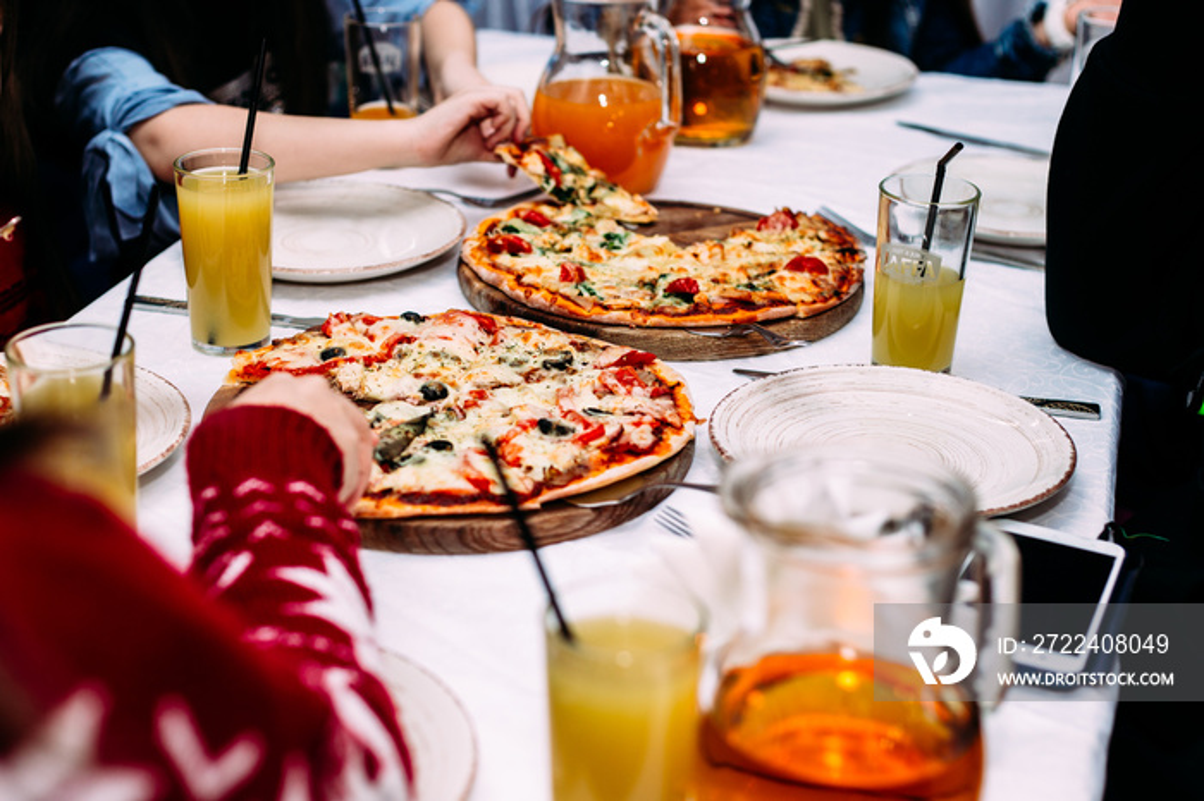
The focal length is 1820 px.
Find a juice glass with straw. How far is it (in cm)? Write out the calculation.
Location: (921, 269)
Edge pixels: (910, 366), (952, 152)
Span in the image = √((952 - 910)² + (366 - 152)²) = 218 px
True span ≈ 16.1 cm
Distance from the camera = focal length · true span / span in the image = 1820 · 16.1 / 218 = 134.4 cm
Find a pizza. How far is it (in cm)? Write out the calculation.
Location: (482, 403)
Edge pixels: (227, 375), (692, 434)
Span in the image = √((692 - 227)² + (434 - 375)²) = 469 px
True span ≈ 32.3 cm
Distance from the camera = focal length · true span / span in the image = 1820 · 32.3 / 469 = 125.3 cm
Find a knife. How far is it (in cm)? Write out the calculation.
Location: (1041, 403)
Edge pixels: (735, 372), (1099, 416)
Span in the image = √((1099 - 735)² + (416 - 372)²) = 367 px
True span ≈ 26.3 cm
Distance from the camera = focal length · true span / span in the image = 1820 · 26.3 / 367 = 130.4 cm
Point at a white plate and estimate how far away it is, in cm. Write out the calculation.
Location: (903, 423)
Edge pixels: (724, 399), (1075, 454)
Span in the image = √((1075 - 724)² + (454 - 399)²) = 355 px
True span ≈ 24.4 cm
Distance from the camera = focal length · true span / span in the image = 1820 · 24.4 / 355 = 125.1 cm
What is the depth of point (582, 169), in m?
1.668
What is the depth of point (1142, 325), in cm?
136.9
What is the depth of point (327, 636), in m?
0.879
